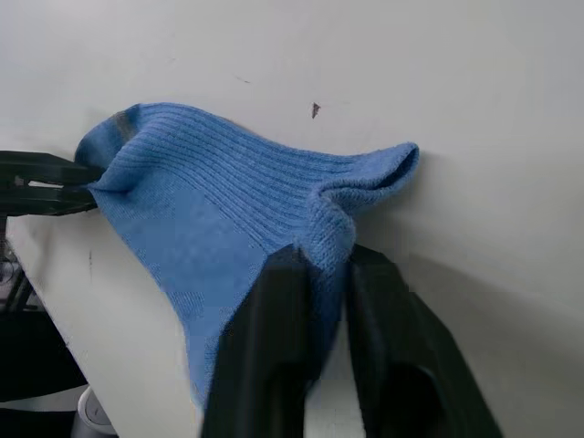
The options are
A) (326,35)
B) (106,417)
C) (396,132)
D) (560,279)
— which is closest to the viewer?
(560,279)

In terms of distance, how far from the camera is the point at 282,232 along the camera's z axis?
0.408ft

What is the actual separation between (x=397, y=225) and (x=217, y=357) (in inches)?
2.59

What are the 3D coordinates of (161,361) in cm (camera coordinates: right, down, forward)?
(-5.7, 6.3, 15.7)

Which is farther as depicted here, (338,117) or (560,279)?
(338,117)

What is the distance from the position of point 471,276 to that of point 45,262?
26.5 cm

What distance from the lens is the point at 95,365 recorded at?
0.607 feet

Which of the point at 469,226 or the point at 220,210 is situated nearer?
the point at 469,226

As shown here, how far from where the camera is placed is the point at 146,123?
18.8 cm

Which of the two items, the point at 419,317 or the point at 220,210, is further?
the point at 220,210

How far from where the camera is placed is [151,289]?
170 millimetres

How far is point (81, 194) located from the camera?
20.1cm

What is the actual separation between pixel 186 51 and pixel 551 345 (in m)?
0.209

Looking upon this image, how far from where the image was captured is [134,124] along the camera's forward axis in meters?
0.201

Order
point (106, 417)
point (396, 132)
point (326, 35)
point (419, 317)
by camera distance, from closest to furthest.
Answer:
point (419, 317) → point (396, 132) → point (326, 35) → point (106, 417)

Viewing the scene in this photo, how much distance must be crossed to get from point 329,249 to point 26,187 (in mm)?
202

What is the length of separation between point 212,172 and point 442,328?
0.388 feet

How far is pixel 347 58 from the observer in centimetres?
13.5

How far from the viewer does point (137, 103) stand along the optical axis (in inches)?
7.98

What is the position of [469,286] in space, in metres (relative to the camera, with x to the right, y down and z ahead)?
(0.048, 0.018, 0.096)

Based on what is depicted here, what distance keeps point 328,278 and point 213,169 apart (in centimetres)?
9.9

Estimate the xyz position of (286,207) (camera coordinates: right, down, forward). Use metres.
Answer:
(-0.001, -0.004, 0.126)

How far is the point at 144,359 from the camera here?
163 millimetres
